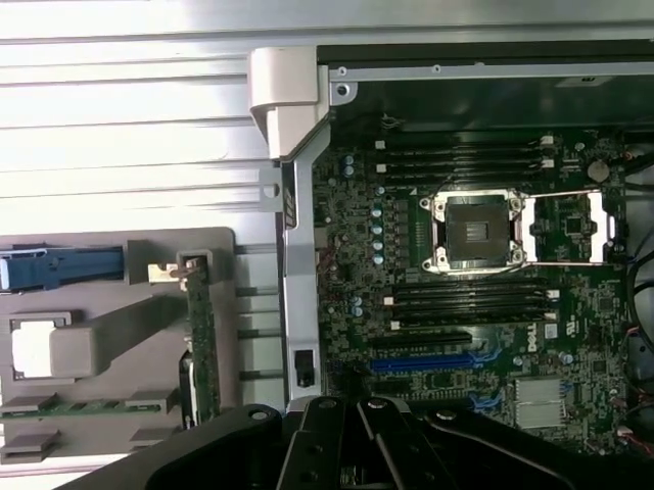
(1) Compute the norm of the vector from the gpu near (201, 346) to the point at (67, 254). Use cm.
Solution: That's roughly 11.3 cm.
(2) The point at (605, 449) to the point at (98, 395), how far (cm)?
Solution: Roughly 47.7 cm.
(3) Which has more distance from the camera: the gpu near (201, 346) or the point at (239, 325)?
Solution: The point at (239, 325), I'd say.
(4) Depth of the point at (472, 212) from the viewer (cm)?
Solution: Depth: 36.0 cm.
